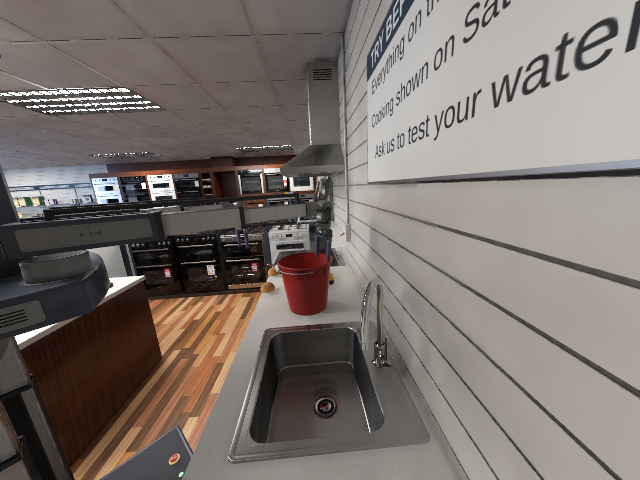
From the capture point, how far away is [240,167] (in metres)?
5.741

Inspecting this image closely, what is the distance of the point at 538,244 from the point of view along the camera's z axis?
294 mm

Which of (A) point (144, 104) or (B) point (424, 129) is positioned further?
(A) point (144, 104)

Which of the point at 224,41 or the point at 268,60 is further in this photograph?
the point at 268,60

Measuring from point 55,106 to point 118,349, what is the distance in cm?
241.9

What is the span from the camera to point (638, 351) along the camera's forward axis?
0.209 meters

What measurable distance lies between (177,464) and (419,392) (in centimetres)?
126.3

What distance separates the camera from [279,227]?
3640 mm

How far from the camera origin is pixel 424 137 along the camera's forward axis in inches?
21.20

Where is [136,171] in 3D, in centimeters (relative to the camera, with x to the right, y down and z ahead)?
(-450.5, -168.2, 562.7)

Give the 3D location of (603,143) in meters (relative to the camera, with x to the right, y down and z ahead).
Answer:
(0.269, -0.092, 0.218)

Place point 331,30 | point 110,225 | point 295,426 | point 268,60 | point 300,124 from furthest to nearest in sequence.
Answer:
point 300,124, point 268,60, point 331,30, point 295,426, point 110,225

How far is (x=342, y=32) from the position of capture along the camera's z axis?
4.541ft

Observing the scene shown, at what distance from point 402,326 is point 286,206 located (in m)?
0.608

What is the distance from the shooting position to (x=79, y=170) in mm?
6120

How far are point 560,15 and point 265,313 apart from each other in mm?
1268

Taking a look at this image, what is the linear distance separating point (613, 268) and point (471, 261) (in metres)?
0.198

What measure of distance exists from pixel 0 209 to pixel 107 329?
1.425m

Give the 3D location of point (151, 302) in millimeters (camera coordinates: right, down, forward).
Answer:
(-2514, 932, 3419)

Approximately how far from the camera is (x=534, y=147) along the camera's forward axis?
28.3 cm

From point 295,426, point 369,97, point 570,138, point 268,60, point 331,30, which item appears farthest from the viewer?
point 268,60

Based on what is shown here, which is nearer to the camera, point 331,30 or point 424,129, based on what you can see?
point 424,129

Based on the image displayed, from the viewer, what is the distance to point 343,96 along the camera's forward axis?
1467mm
